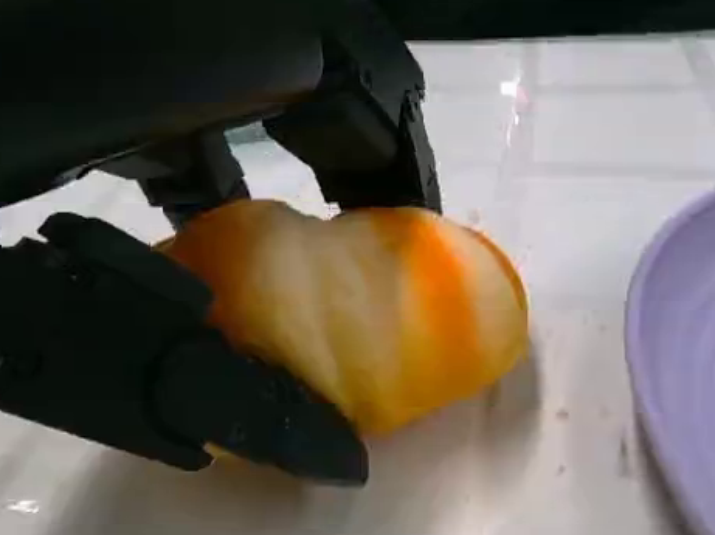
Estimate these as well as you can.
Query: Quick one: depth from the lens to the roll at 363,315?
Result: 4.7 inches
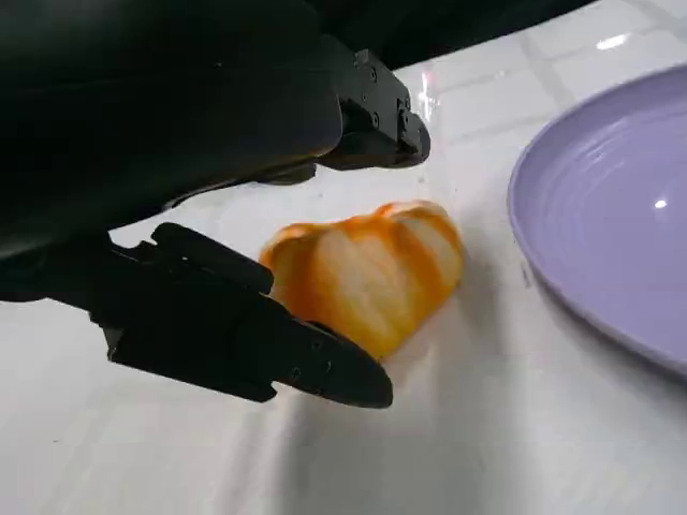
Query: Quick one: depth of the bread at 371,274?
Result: 6.7 inches
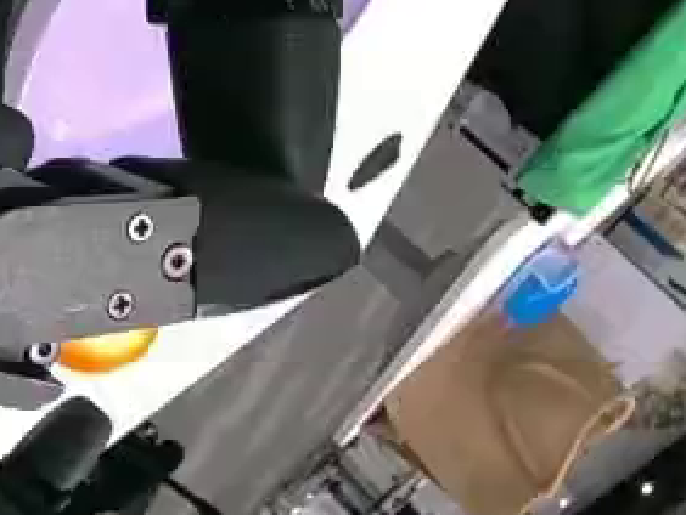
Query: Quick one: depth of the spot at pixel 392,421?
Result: 55.3 inches
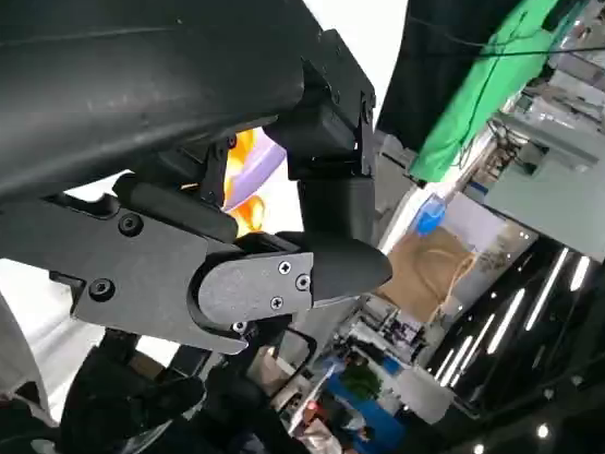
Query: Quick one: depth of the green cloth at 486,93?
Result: 32.8 inches
